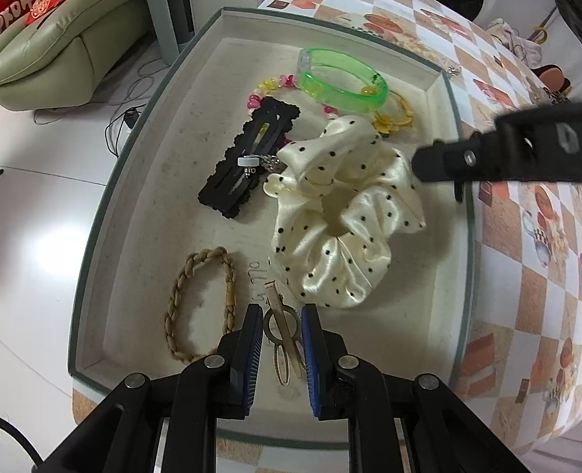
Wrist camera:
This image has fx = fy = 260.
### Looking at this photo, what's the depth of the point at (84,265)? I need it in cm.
Around 10.1 centimeters

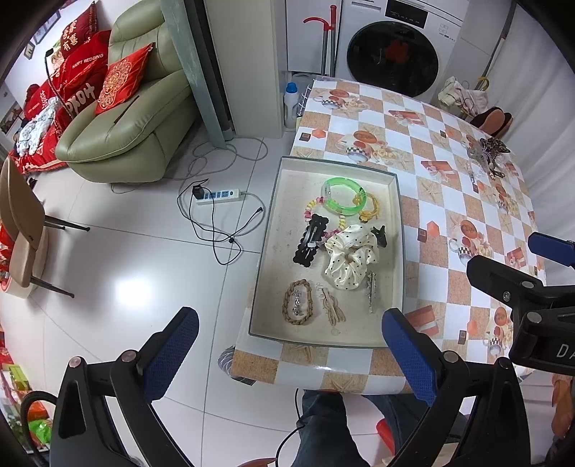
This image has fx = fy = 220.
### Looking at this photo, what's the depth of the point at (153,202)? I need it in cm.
Around 103.5 centimeters

